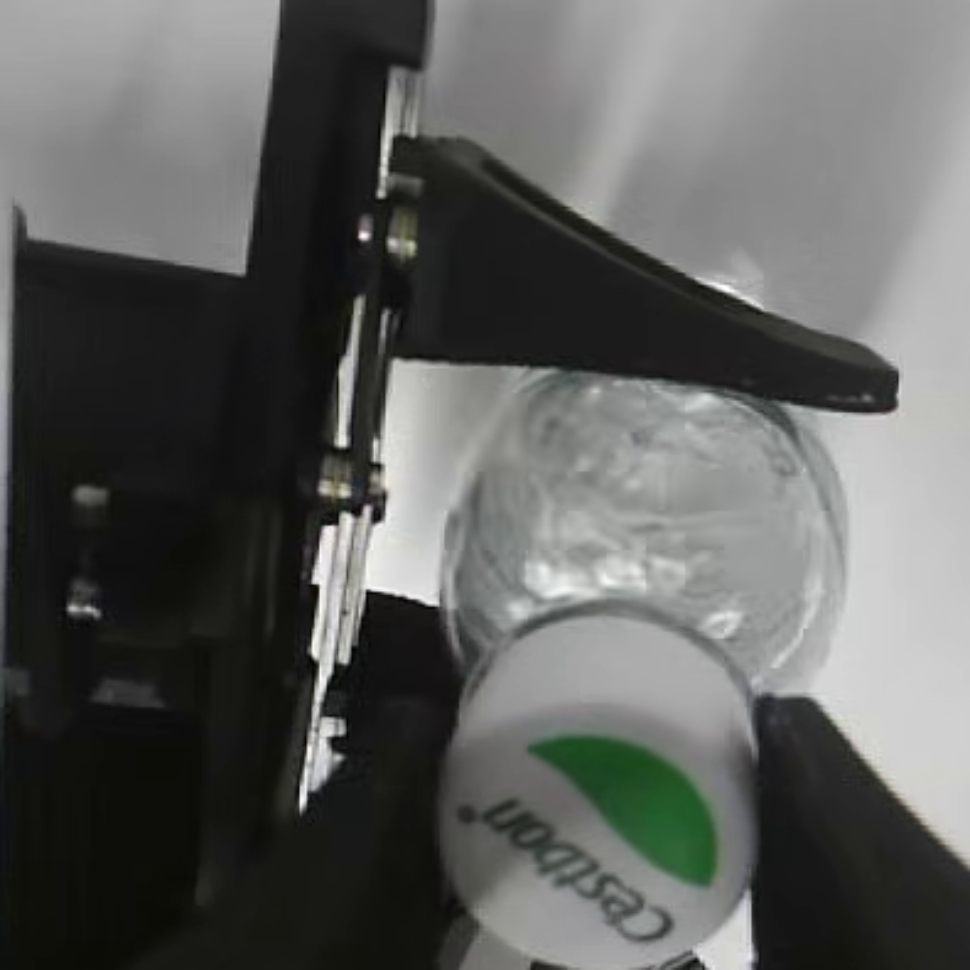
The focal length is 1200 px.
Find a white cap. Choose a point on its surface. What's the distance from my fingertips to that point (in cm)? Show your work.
Where the fingertips would meet: at (600, 797), depth ≈ 12.1 cm
White cap: at (597, 774), depth ≈ 10.6 cm
Ahead = object depth - fingertip depth = 10.6 - 12.1 = -1.5 cm
Right of the fingertips ≈ 0.0 cm
Down from the fingertips ≈ -0.5 cm
Total distance = √(ahead² + right² + down²) = √((-1.5)² + 0.0² + (-0.5)²) = 1.6 cm
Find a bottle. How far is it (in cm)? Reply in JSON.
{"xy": [647, 553], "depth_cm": 16.0}
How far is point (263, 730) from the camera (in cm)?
16.5
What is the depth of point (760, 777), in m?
0.108
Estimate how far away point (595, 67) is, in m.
0.252
